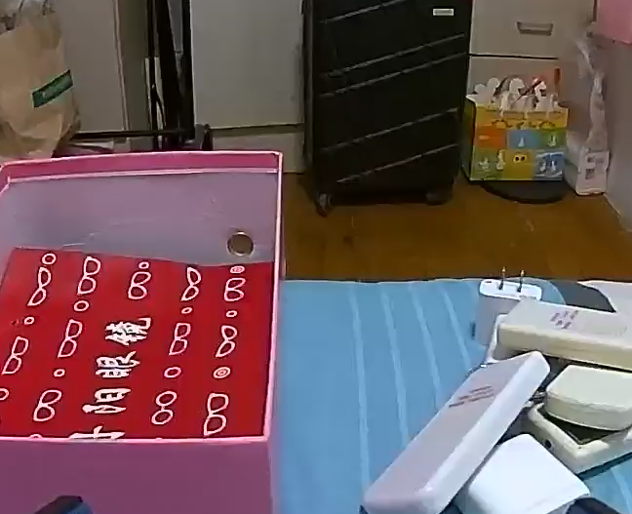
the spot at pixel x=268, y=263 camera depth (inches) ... 20.7
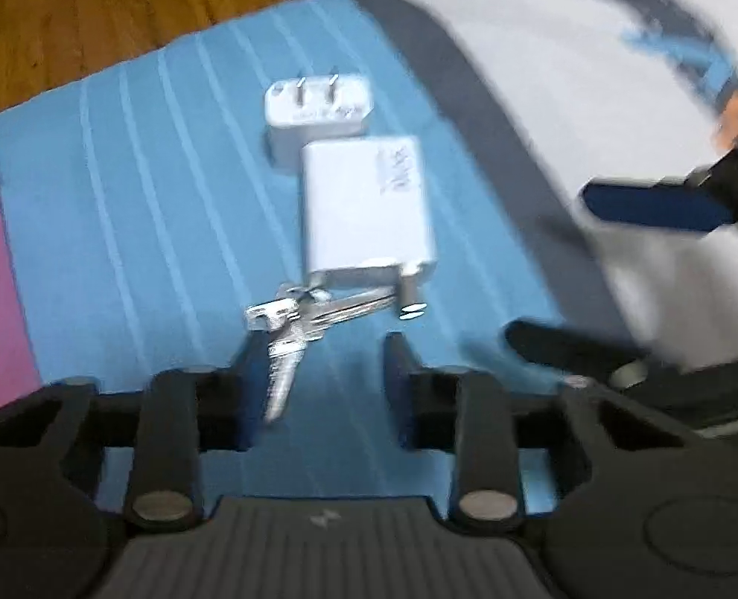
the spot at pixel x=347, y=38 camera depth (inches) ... 10.9
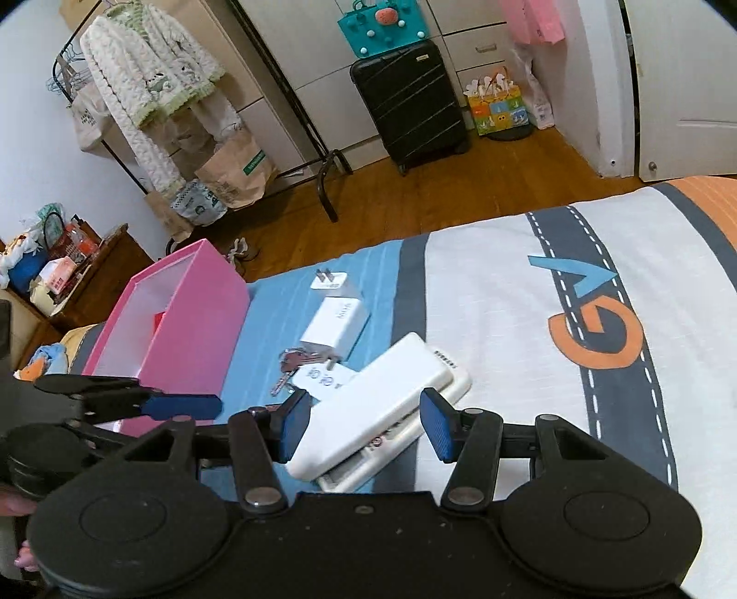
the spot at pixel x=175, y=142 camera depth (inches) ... 57.2
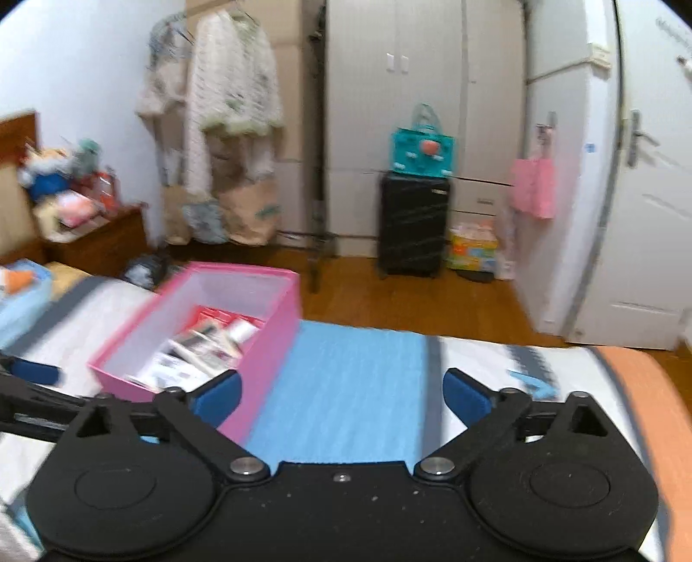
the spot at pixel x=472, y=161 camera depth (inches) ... 59.7
